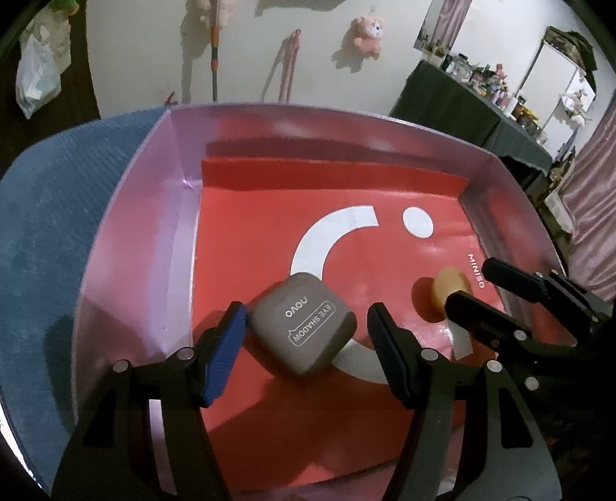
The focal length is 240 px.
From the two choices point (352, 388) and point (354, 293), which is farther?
point (354, 293)

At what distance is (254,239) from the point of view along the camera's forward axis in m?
0.156

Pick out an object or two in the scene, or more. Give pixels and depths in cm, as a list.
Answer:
- case (304, 328): 11.0 cm
- red liner (246, 239): 15.4 cm
- box (127, 247): 8.4 cm

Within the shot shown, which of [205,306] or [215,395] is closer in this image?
[215,395]

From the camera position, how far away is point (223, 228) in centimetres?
15.4

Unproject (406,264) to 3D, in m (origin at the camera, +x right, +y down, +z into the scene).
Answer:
(0.077, 0.014, 0.170)

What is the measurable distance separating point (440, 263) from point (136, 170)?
0.220m

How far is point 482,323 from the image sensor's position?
0.308ft

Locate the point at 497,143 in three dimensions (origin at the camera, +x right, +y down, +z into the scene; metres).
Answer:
(0.929, -0.498, 0.785)

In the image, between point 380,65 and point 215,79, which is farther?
point 380,65

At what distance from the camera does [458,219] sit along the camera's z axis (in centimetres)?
20.6

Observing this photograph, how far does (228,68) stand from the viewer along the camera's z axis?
0.888m

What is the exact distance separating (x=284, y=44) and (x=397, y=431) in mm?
1336

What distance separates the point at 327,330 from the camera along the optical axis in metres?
0.111

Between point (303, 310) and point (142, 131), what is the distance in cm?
26.6

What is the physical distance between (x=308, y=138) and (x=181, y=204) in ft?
0.345

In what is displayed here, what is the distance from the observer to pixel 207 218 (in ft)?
0.513

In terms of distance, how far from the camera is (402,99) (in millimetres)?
1237
